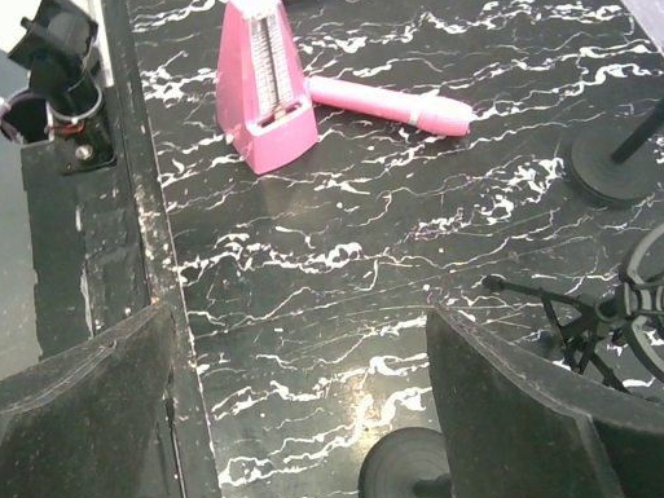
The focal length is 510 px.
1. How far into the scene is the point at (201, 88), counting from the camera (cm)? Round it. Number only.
66
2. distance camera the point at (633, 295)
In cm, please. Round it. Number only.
26
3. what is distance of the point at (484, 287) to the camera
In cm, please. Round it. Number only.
56
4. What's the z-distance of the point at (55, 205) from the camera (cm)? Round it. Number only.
58
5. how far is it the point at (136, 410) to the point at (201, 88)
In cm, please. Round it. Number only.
61
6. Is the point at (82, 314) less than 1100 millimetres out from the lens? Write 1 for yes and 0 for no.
1
